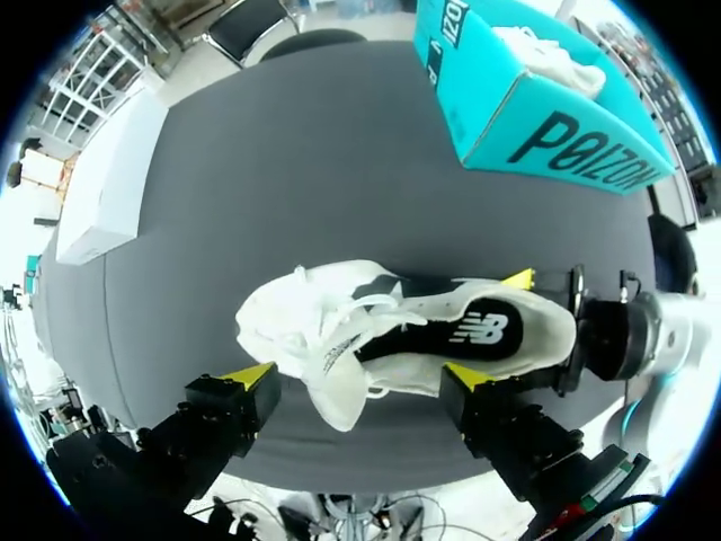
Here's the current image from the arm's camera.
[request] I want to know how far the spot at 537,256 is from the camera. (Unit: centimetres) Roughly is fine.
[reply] The spot at 537,256 sits about 23 cm away.
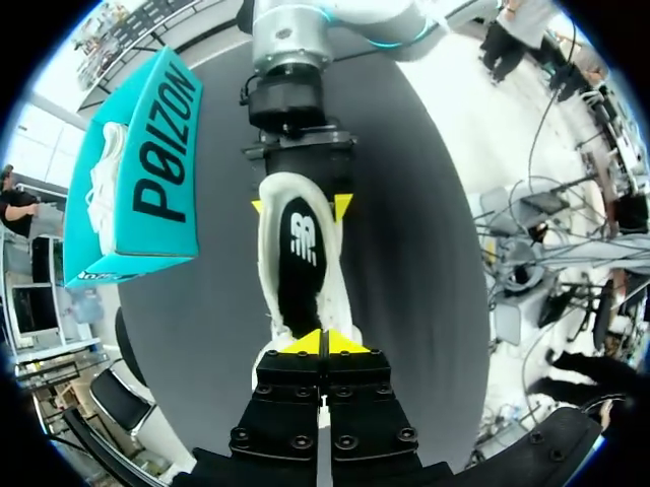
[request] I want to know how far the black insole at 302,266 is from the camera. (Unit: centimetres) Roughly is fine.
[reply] The black insole at 302,266 sits about 24 cm away.
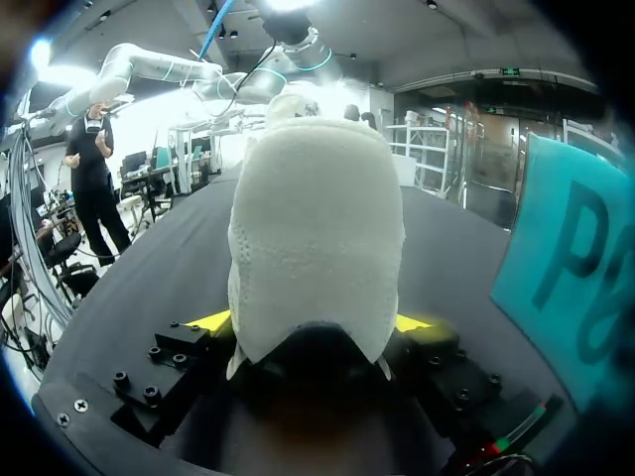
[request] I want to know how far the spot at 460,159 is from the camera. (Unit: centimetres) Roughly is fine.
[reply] The spot at 460,159 sits about 254 cm away.
